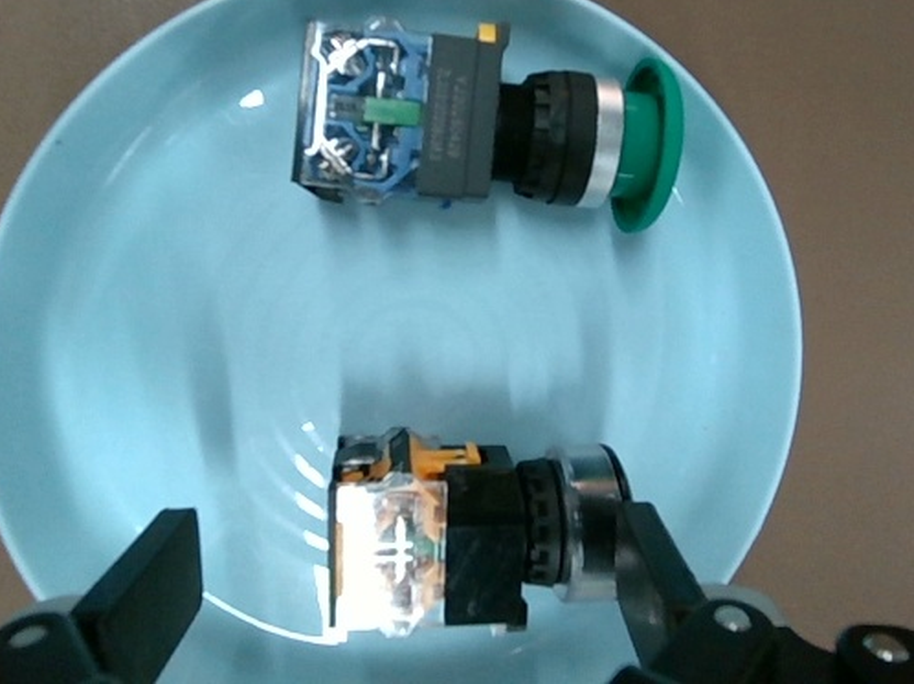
Lateral shift needed to align the end effector with the light blue plate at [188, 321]? Give it in centimeters. A rough figure will do.
left by 5

i need the depth for the light blue plate
Give it in centimeters. A rough figure will do. Number only.
17

